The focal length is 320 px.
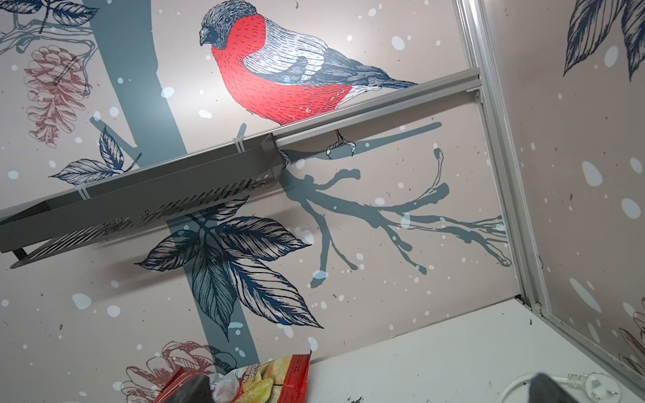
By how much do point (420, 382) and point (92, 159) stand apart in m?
0.698

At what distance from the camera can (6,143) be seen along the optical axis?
0.683 m

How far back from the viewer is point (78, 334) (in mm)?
699

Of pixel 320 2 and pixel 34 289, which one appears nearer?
pixel 320 2

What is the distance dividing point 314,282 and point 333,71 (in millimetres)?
394

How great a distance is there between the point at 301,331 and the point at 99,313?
0.393 m

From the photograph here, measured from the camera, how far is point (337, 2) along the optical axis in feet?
1.995

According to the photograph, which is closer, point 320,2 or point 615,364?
point 615,364

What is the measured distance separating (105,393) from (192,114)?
21.59 inches

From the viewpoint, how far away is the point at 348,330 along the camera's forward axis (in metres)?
0.654

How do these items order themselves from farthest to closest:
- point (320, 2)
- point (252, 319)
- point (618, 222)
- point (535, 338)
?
point (252, 319), point (320, 2), point (535, 338), point (618, 222)

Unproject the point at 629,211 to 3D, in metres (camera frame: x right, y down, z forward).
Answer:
(0.350, 0.010, 0.313)

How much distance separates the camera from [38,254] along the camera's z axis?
0.562 meters

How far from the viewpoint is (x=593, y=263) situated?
0.401m

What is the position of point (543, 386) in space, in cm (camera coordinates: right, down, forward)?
(6.0, 4.7, 7.7)

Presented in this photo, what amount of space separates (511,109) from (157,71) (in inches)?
25.81

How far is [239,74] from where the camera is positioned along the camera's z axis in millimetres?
641

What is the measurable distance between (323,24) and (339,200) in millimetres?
314

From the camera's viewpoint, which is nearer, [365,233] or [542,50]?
[542,50]

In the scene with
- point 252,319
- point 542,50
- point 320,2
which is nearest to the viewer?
point 542,50

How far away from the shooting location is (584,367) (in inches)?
14.44

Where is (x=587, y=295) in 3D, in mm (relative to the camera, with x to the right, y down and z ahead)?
(415, 139, 438)

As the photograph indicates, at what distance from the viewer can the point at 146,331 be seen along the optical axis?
0.690m
